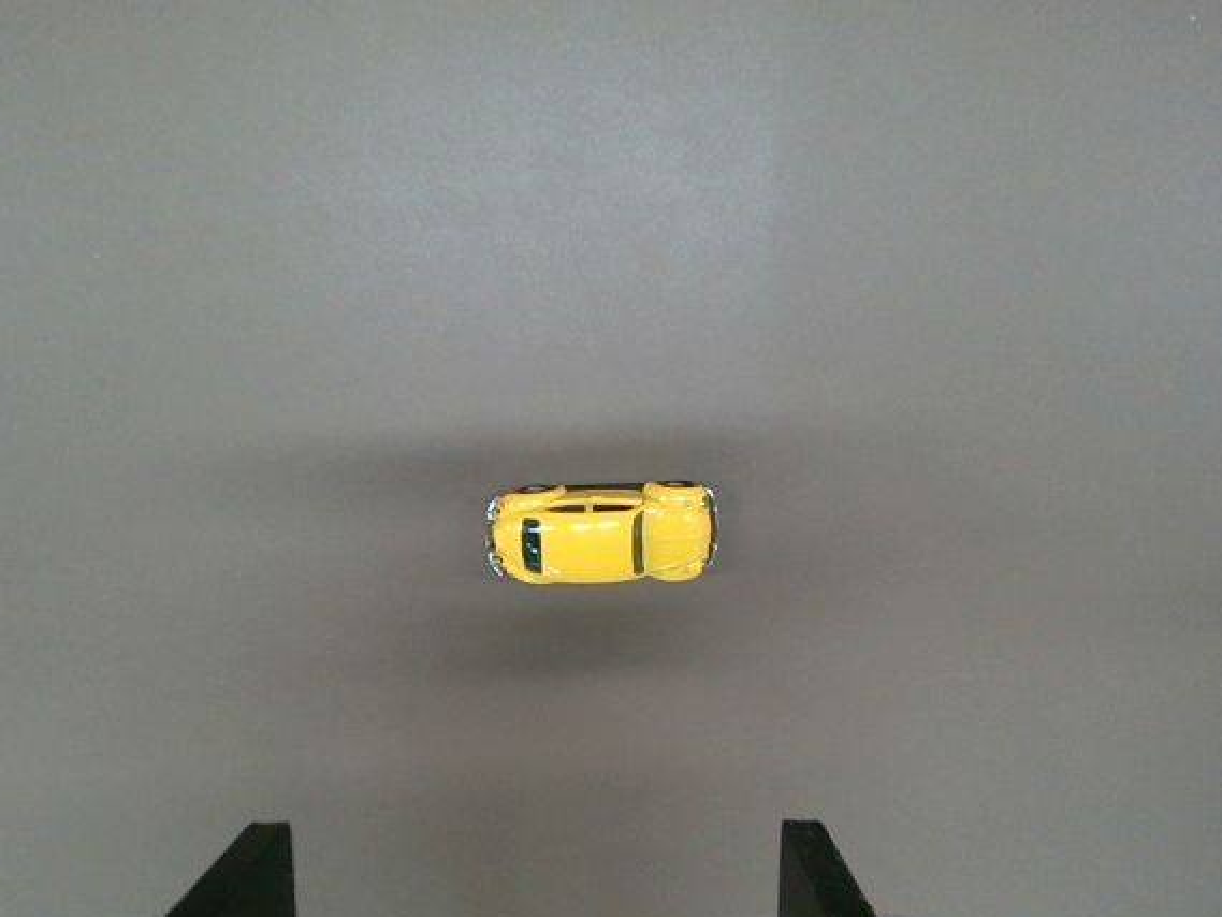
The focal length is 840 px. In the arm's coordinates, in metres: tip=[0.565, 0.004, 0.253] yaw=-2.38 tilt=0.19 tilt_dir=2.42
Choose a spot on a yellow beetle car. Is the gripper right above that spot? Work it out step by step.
Yellow beetle car: pixel (600, 531)
Where the gripper would land: (559, 522)
Offset right in the picture ~ 0.018 m
Offset up in the picture ~ -0.004 m
Picture right, in the arm's axes = (cos(yaw), sin(yaw)) = (cos(-2.38), sin(-2.38)) = (-0.724, -0.690)
Picture up, in the arm's axes = (-sin(yaw), cos(yaw)) = (0.690, -0.724)
Move = offset right * picture right + offset up * picture up = 0.018 * (-0.724, -0.690) + (-0.004) * (0.690, -0.724) = (-0.016, -0.010) m
New position = tip + move = (0.565, 0.004) + (-0.016, -0.010) = (0.549, -0.006) m
Distance to move = sqrt((-0.016)**2 + (-0.010)**2) = 0.019 m
Lined up (within 0.02 m)? 0.019 < 0.02, so yes
